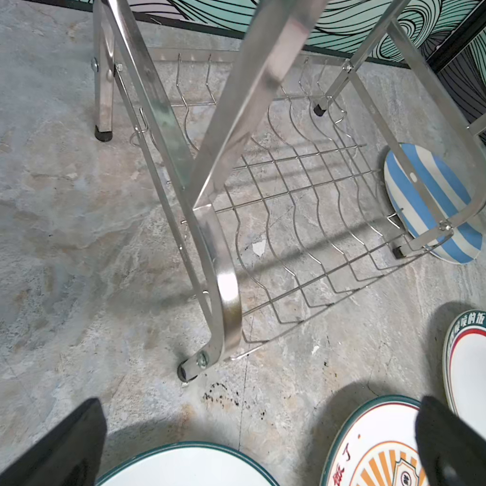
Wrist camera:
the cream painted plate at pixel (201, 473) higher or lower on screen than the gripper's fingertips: lower
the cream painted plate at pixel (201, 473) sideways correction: left by 1.6 inches
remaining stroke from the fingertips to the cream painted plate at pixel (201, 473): 2.8 inches
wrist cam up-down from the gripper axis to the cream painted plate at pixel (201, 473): down by 6.4 inches
